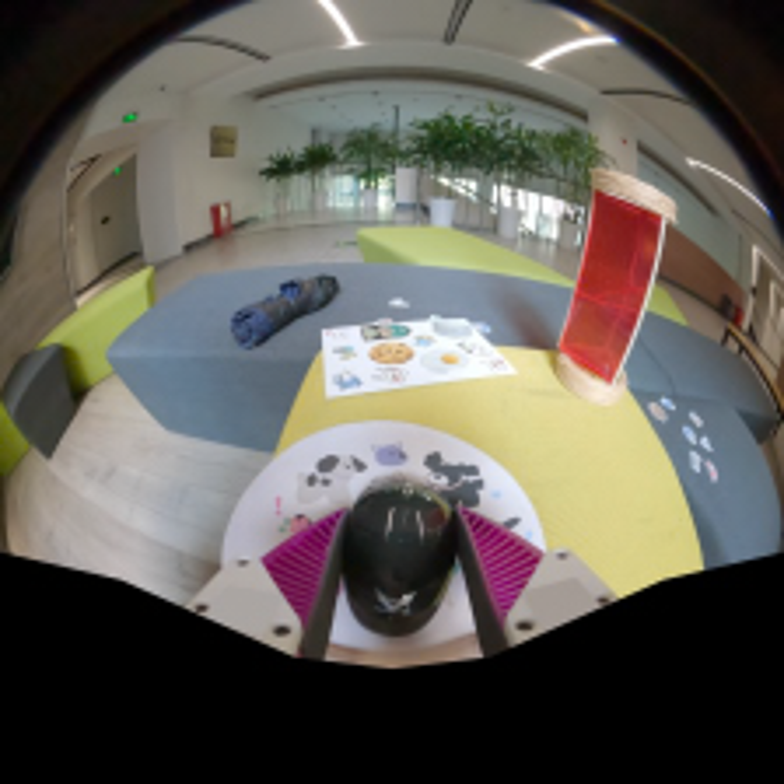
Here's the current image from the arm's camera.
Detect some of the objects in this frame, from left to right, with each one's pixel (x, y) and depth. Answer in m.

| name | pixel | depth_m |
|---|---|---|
| red fire extinguisher box | [218, 215] | 3.690 |
| folded blue umbrella | [295, 299] | 0.500 |
| green potted plant | [316, 159] | 4.401 |
| green potted plant | [365, 152] | 4.380 |
| white illustrated paper sheet | [390, 355] | 0.349 |
| white plant pot | [404, 176] | 3.889 |
| lime green bench | [414, 246] | 0.958 |
| white plant pot | [442, 211] | 3.170 |
| white plant pot | [509, 218] | 3.227 |
| white plant pot | [568, 232] | 3.202 |

